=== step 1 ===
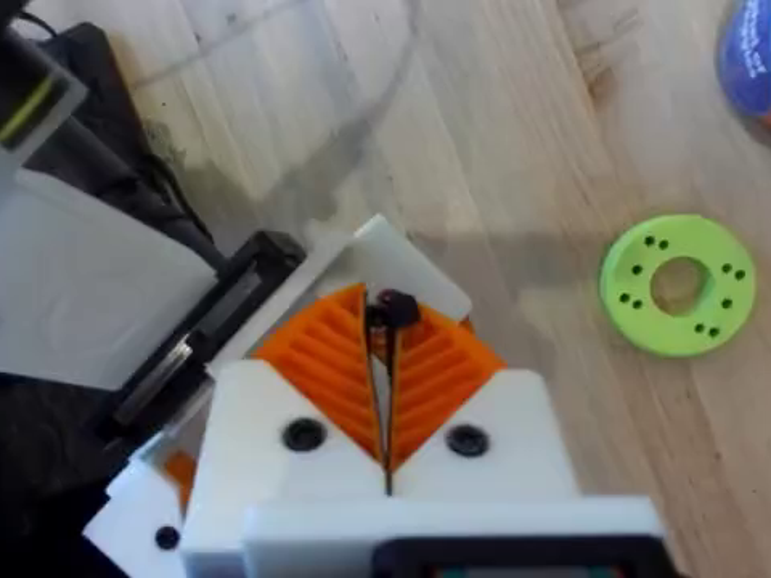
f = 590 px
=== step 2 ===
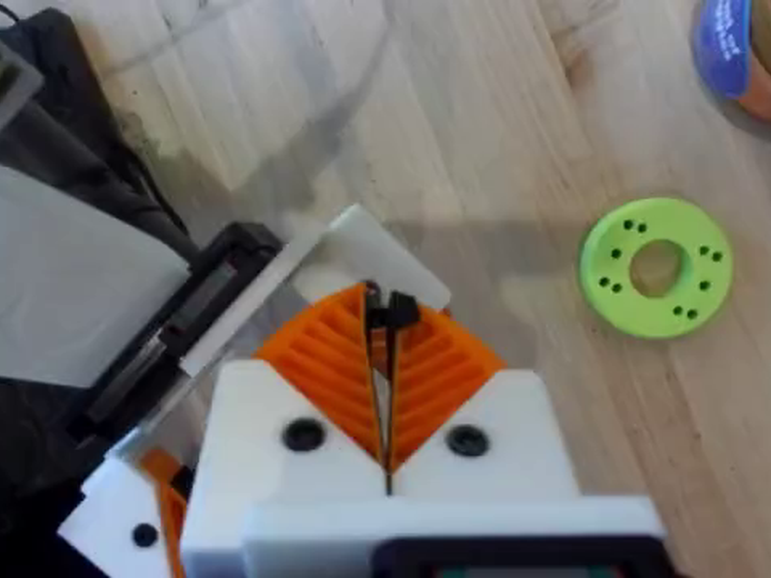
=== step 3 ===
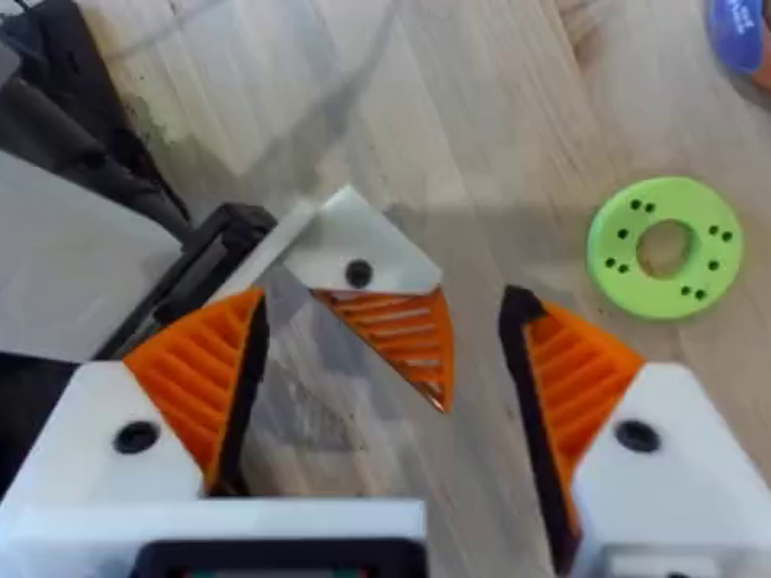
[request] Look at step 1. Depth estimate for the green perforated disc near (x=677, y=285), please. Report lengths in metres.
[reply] 0.378
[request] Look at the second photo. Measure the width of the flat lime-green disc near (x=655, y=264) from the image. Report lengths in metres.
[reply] 0.090
